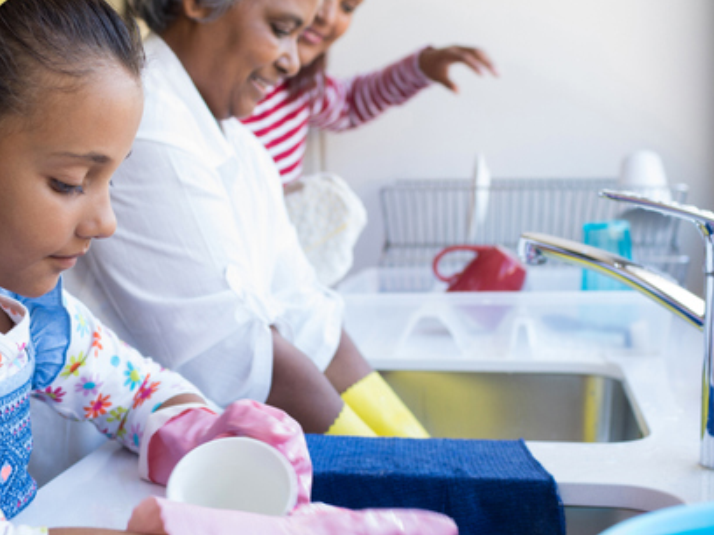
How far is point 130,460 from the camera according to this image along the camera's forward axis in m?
0.89

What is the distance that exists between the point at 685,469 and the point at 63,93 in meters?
0.61

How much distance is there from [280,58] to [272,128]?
33.3 inches

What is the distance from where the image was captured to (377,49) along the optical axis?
7.45 feet

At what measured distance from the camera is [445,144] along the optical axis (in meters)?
2.28

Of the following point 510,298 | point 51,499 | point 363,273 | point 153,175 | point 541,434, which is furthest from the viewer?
point 363,273

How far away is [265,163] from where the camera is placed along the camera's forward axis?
1.47 meters

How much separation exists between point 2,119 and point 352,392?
0.70 m

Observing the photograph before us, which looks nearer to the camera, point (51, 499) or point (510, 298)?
point (51, 499)

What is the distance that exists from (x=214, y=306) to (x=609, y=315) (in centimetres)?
84

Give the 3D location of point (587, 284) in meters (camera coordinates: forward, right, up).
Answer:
(1.94, 0.45, -0.03)

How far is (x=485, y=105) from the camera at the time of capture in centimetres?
225

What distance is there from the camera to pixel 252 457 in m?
0.71

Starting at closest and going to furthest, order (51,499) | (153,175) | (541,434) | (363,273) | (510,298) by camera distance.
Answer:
(51,499)
(153,175)
(541,434)
(510,298)
(363,273)

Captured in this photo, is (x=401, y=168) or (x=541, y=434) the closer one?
(x=541, y=434)

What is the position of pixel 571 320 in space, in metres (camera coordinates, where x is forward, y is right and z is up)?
(1.67, 0.36, -0.09)

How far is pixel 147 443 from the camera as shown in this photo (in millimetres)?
851

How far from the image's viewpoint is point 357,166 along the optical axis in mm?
2311

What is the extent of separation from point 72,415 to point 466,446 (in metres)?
0.39

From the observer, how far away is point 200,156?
1.16 m

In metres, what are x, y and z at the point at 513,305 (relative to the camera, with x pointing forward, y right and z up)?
(1.78, 0.28, -0.07)

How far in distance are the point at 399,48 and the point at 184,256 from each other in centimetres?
130

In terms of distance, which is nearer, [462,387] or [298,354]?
[298,354]
